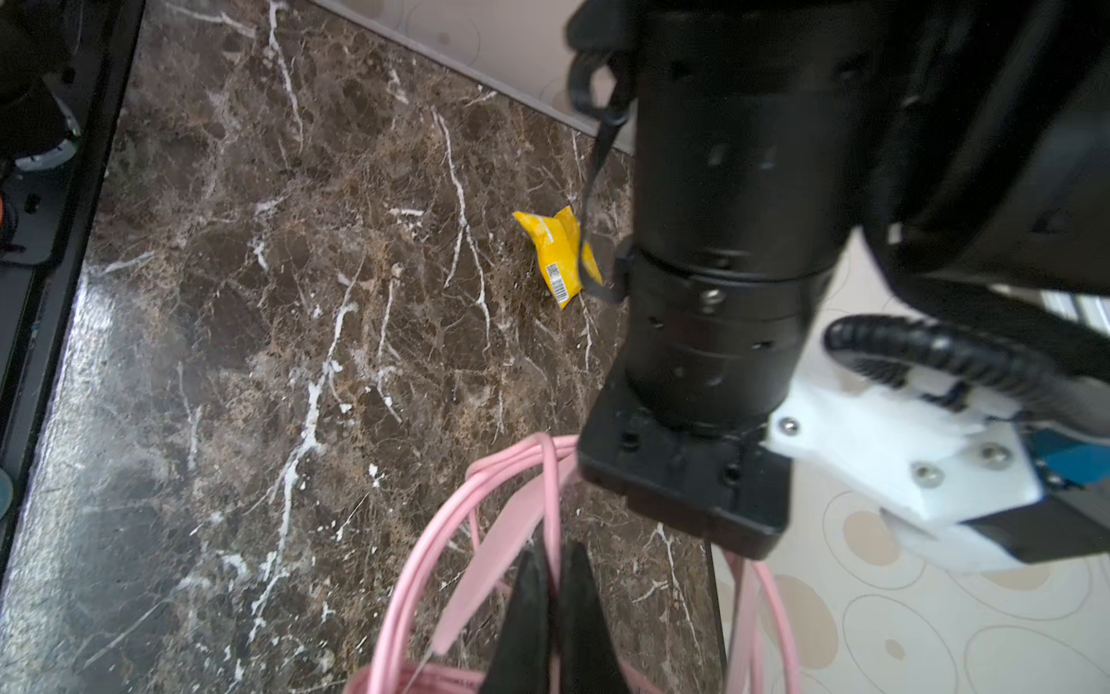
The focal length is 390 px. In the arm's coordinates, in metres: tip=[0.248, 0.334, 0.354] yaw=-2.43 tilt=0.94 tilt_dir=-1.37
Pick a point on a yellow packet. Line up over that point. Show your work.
Yellow packet: pixel (552, 232)
Going straight down, the gripper lands at: (347, 504)
Error right in the picture ≈ 0.187 m
Error up in the picture ≈ 0.302 m
Picture right, in the arm's axes = (cos(yaw), sin(yaw)) = (cos(-2.43), sin(-2.43)) = (-0.757, -0.653)
Picture up, in the arm's axes = (-sin(yaw), cos(yaw)) = (0.653, -0.757)
Move = error right × picture right + error up × picture up = 0.187 × (-0.757, -0.653) + 0.302 × (0.653, -0.757) = (0.056, -0.351) m
New position = tip + move = (0.248, 0.334) + (0.056, -0.351) = (0.304, -0.017) m
Length of the move = √(0.056² + (-0.351)²) = 0.355 m
Lined up already (within 0.02 m)? 0.355 ≥ 0.02, so no
